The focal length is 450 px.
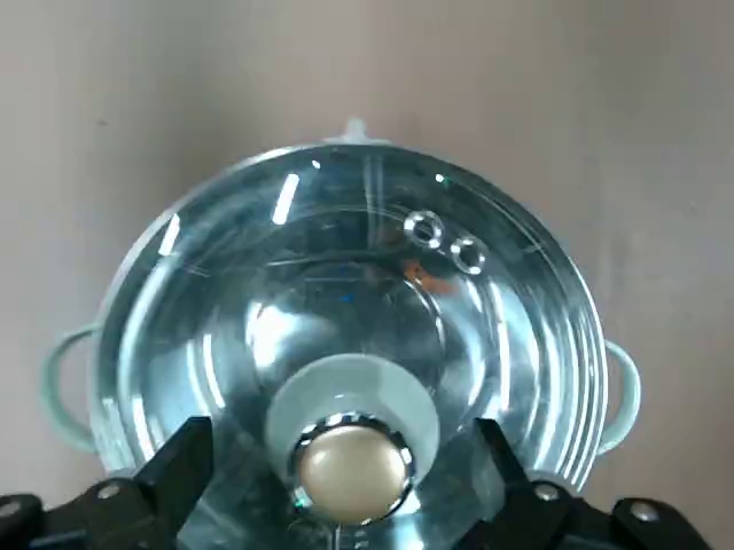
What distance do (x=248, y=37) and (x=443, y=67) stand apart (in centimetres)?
14.1

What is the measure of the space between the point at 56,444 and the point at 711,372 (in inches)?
21.03

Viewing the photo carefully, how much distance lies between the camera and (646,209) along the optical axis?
1.130 ft

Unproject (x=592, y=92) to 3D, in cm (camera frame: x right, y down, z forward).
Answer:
(16.7, -14.2, 33.0)

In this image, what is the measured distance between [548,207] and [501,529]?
0.994ft

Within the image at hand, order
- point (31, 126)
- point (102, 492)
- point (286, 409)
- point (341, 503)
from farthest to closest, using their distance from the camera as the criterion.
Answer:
point (31, 126), point (286, 409), point (341, 503), point (102, 492)

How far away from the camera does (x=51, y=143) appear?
31.8 centimetres

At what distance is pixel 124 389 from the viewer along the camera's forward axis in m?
0.21

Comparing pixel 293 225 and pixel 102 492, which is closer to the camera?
pixel 102 492

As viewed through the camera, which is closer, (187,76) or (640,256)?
(187,76)

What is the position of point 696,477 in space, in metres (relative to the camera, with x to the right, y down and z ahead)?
(0.281, 0.168, 0.379)

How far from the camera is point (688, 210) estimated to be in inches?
13.63

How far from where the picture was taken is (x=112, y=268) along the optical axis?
1.088 ft

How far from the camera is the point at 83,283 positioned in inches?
13.07

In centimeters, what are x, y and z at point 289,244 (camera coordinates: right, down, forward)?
(-4.6, -2.1, 25.6)

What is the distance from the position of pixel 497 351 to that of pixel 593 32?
0.25 meters

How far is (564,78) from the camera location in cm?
32.8

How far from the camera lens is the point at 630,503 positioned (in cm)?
9.3

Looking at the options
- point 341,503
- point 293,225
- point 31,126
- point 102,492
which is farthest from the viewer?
point 31,126

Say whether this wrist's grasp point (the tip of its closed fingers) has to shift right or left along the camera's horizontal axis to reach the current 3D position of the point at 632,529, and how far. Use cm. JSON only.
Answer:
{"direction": "right", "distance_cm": 5.9}

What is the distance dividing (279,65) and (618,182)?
0.884ft

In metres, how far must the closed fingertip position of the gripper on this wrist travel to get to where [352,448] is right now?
0.01

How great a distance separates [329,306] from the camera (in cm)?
28.4

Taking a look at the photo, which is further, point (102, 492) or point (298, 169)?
point (298, 169)

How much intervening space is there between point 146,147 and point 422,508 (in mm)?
303

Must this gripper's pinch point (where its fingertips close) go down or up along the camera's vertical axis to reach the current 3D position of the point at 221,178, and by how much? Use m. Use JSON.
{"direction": "up", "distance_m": 0.097}

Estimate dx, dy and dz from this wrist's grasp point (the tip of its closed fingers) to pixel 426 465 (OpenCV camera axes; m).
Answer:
(0.029, 0.018, 0.008)
